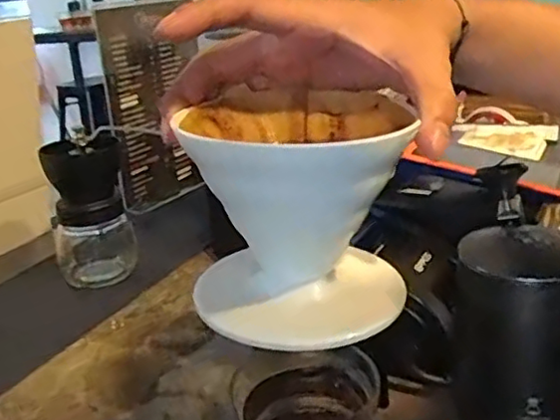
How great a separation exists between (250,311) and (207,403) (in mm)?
247

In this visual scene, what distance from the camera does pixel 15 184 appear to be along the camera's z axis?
1323 millimetres

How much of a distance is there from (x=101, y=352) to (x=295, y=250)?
14.83 inches

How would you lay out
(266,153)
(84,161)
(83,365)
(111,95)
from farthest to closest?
(111,95)
(84,161)
(83,365)
(266,153)

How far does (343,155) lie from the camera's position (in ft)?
0.807

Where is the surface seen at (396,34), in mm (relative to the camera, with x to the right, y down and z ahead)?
(56, -85, 297)

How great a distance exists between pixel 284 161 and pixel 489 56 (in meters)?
0.177

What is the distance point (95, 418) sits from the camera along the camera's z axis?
0.517 meters

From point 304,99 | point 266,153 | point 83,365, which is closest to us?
point 266,153

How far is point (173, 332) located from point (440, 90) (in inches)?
16.62

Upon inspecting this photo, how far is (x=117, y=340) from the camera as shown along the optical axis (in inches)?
24.08

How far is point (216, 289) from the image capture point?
31.6cm

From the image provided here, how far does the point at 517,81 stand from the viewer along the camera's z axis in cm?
36.5

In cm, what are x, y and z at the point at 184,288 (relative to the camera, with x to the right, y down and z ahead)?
(-10.4, 8.4, 70.1)

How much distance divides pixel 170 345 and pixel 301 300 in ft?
1.087

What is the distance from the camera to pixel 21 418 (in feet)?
1.724

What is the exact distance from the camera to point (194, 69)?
0.302 meters

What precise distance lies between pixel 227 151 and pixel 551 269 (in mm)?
262

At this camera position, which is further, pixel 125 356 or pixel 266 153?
pixel 125 356

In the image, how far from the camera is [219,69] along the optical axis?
30.9cm

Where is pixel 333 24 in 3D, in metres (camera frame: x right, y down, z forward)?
(0.025, -0.088, 0.289)

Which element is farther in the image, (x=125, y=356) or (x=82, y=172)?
(x=82, y=172)

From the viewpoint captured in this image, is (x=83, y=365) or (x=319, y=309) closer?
(x=319, y=309)
